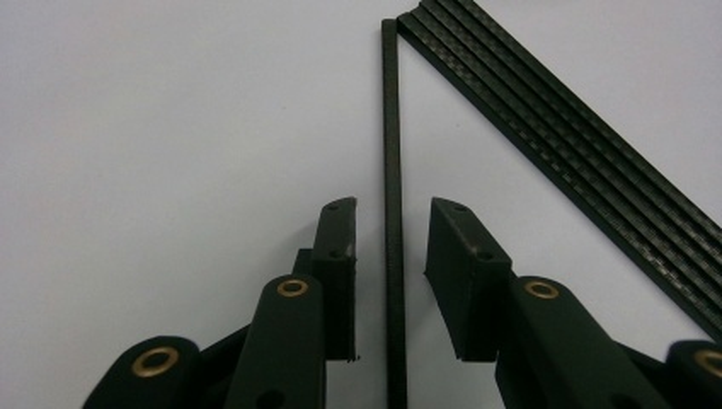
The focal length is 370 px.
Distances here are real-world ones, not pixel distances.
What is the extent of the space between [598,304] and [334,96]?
11.3 centimetres

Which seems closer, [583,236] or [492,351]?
[492,351]

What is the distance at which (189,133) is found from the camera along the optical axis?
134mm

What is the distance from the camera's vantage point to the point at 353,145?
132mm

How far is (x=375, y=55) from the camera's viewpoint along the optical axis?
147 millimetres

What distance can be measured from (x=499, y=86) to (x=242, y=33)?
0.343 feet

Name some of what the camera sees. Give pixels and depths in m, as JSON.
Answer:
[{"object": "thin black rod", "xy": [392, 212], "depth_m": 0.121}]

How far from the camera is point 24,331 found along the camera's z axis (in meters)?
0.110

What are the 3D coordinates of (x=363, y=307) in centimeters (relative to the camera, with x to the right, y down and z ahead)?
(0.1, 3.1, 11.2)

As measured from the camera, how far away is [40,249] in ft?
0.390

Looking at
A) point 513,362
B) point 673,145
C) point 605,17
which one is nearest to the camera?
point 513,362

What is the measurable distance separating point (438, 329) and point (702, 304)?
7.9 cm

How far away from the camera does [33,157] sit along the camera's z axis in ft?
0.430

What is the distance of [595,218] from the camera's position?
0.120m

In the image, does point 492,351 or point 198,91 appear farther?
point 198,91

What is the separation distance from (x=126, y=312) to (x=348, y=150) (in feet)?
0.285

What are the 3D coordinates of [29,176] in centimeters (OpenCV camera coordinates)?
(-11.6, -1.0, 12.9)

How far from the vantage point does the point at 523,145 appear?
129mm
